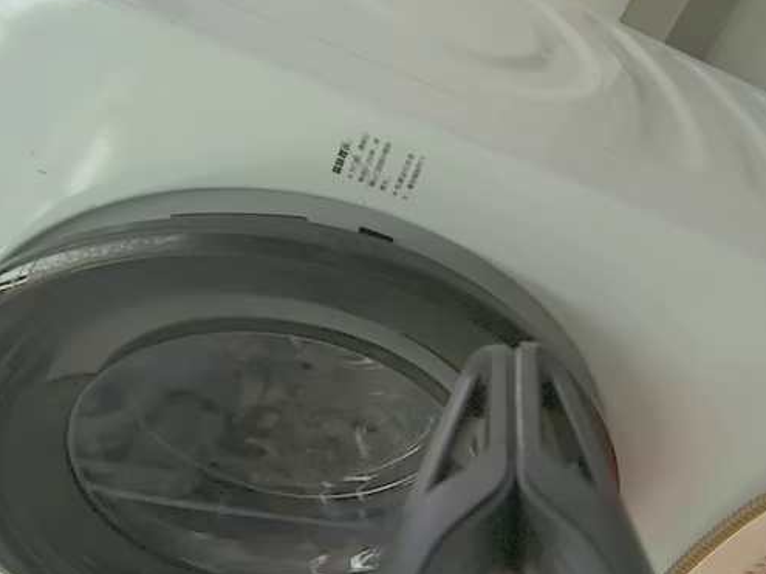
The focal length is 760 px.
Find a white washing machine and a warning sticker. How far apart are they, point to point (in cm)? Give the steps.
White washing machine: pixel (178, 158), depth ~ 40.7 cm
Warning sticker: pixel (372, 158), depth ~ 40.7 cm
Difference in the image plane ~ 10.4 cm
Depth difference = 40.7 - 40.7 = 0.0 cm
Straight-line distance = sqrt(difference in the image plane**2 + depth difference**2) = sqrt(10.4**2 + 0.0**2) = 10.4 cm
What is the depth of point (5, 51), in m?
0.37
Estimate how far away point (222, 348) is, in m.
0.49
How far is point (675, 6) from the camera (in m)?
1.12
